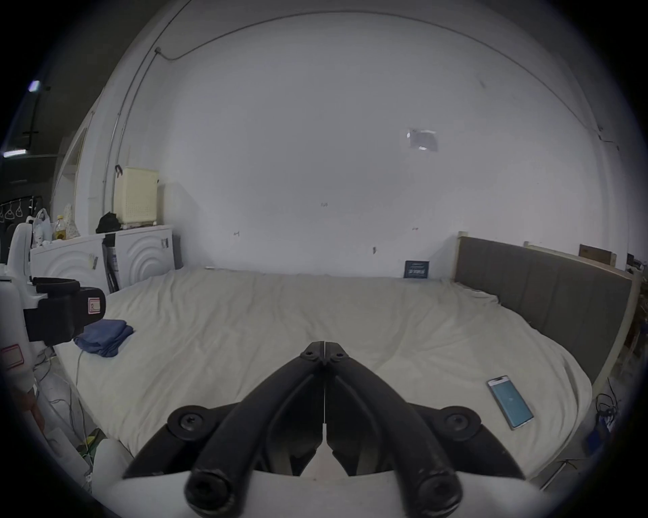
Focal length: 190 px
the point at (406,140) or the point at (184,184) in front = point at (406,140)
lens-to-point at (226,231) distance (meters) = 1.33
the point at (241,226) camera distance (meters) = 1.31
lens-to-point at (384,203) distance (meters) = 1.17
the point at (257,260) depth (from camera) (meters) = 1.34
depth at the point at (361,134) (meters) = 1.09
